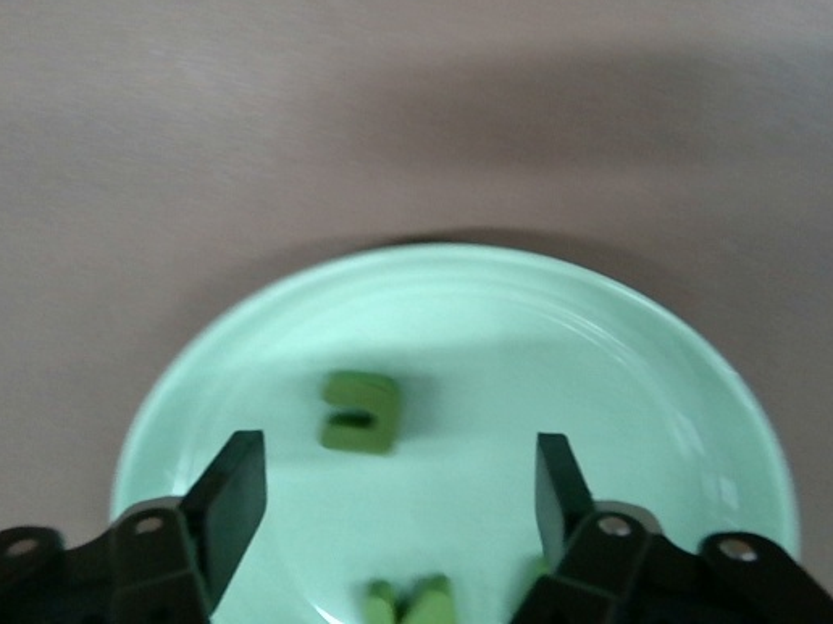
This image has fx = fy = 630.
What lateral and vertical jog brings the TCP onto the line toward the light green plate at column 506, row 345? Round it. Answer: Right by 3 cm, then up by 3 cm.
